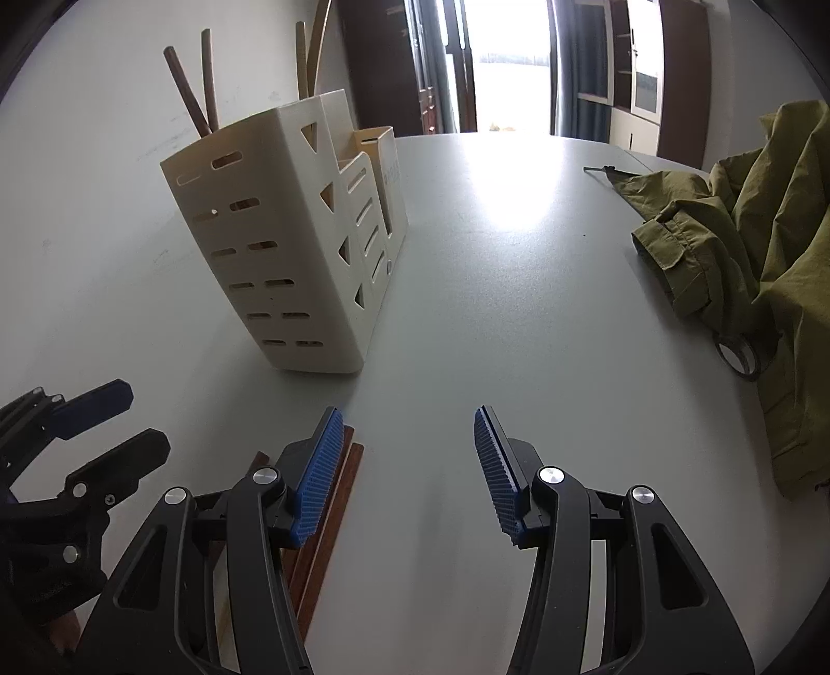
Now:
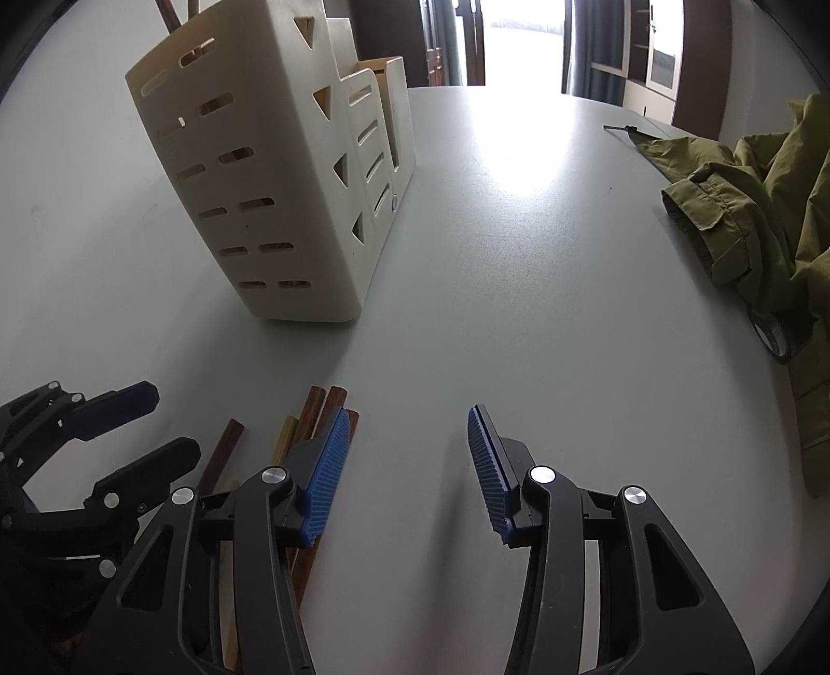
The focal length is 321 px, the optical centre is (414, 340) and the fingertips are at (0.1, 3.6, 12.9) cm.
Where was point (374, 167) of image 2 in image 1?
[371, 241]
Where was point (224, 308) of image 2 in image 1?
[246, 358]
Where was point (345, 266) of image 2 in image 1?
[349, 329]
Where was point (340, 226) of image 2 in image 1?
[345, 298]
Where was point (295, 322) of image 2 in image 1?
[309, 373]
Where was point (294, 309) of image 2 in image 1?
[309, 362]
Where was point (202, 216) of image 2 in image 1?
[232, 287]
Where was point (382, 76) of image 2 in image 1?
[375, 152]
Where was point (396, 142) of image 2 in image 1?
[388, 210]
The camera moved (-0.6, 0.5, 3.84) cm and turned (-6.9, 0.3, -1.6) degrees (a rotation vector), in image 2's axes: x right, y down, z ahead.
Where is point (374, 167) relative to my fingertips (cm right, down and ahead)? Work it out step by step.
Same point in image 1: (371, 241)
Lens distortion: too large to triangulate
Depth by eye: about 16.9 cm
Right of the camera: about -2.3 cm
Down from the camera: about -10.2 cm
From the fingertips = (right, down, depth) - fingertips = (-2.3, -10.2, 16.9) - (0.1, 3.6, 12.9) = (-2.4, -13.8, 4.0) cm
Between the fingers? no
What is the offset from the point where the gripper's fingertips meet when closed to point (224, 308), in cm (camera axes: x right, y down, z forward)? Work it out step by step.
Same point in image 1: (246, 358)
Lens distortion: too large to triangulate
Depth by eye: about 19.4 cm
Right of the camera: about -13.2 cm
Down from the camera: about -2.2 cm
From the fingertips = (right, down, depth) - fingertips = (-13.2, -2.2, 19.4) - (0.1, 3.6, 12.9) = (-13.3, -5.8, 6.5) cm
Between the fingers? no
